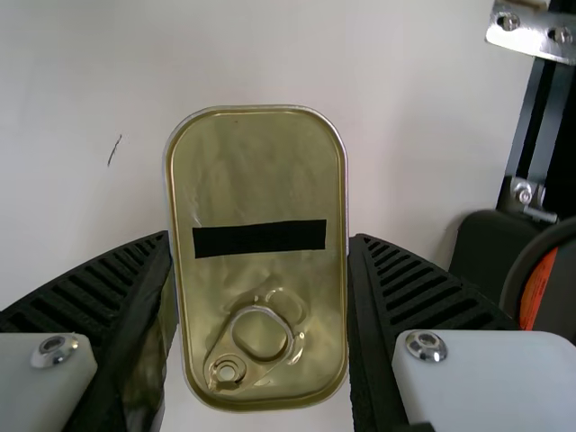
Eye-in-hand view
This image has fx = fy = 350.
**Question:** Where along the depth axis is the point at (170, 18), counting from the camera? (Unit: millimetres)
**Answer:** 248 mm

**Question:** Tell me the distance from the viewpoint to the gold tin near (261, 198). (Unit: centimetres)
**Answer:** 11.4 cm

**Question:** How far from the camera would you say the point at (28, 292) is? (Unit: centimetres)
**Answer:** 24.7 cm

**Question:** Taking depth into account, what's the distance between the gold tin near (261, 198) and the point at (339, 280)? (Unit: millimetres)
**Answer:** 38 mm

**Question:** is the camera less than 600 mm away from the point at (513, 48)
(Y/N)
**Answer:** Y

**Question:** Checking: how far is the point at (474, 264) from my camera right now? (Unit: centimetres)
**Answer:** 22.6 cm

